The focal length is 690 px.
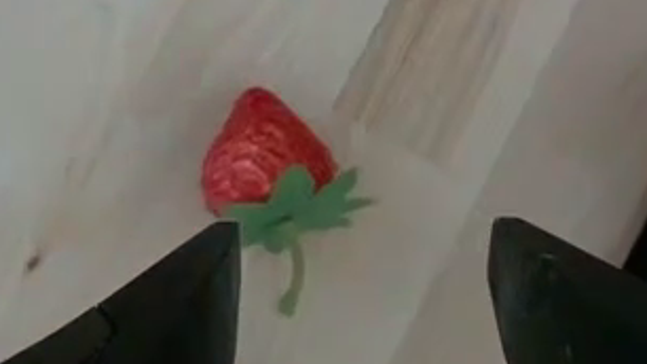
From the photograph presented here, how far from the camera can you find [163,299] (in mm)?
78

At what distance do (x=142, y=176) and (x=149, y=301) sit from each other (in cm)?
8.7

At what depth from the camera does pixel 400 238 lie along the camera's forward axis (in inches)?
6.72

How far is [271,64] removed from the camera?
16.3cm

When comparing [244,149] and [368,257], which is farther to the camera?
[368,257]

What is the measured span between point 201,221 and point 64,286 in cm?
3.5

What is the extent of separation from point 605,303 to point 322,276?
0.098 meters

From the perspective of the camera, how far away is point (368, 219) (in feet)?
0.555

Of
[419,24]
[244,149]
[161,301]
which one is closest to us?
[161,301]

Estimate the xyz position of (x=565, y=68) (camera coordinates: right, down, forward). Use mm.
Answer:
(62, -29, 177)

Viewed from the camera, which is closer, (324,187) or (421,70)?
(324,187)

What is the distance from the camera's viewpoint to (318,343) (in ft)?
0.554

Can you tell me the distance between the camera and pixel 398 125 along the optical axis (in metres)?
0.169

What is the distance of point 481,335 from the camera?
0.575 feet

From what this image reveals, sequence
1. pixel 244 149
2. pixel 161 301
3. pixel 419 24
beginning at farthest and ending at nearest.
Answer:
pixel 419 24, pixel 244 149, pixel 161 301

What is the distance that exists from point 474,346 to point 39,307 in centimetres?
10.5

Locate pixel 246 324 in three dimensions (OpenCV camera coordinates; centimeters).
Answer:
(-1.9, 3.4, 16.5)

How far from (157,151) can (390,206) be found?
58mm

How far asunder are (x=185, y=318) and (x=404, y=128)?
103 mm

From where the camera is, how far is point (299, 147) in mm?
145

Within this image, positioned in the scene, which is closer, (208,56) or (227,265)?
(227,265)

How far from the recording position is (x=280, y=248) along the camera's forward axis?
0.163m

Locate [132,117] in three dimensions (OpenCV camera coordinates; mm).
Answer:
(-45, -15, 158)
